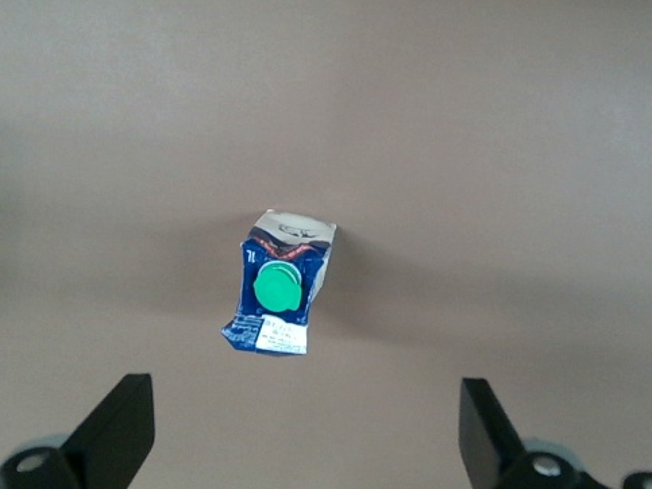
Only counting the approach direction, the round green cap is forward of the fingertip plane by 18cm.
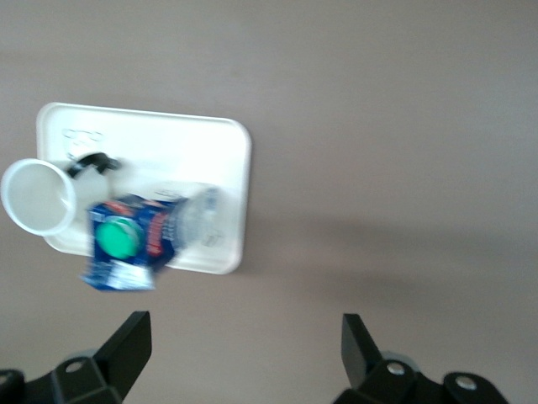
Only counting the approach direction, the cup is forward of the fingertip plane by 29cm.
